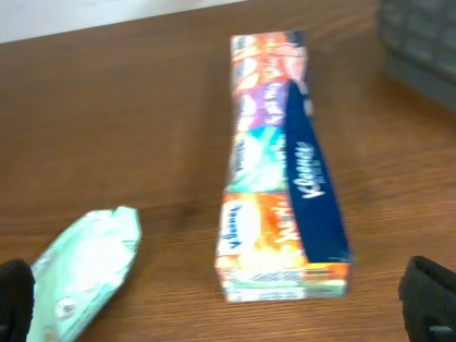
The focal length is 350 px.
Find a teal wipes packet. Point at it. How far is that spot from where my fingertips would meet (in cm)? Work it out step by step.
Where the fingertips would meet: at (226, 278), depth ~ 9.5 cm
Teal wipes packet: at (81, 268), depth ~ 22.6 cm
Forward = object depth - fingertip depth = 22.6 - 9.5 = 13.1 cm
Right of the fingertips ~ -9.5 cm
Down from the fingertips ~ 4.0 cm
Total distance = sqrt(forward**2 + right**2 + down**2) = sqrt(13.1**2 + (-9.5)**2 + 4.0**2) = 16.7 cm
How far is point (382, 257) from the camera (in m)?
0.238
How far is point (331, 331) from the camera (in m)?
0.210
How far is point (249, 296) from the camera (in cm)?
21.8
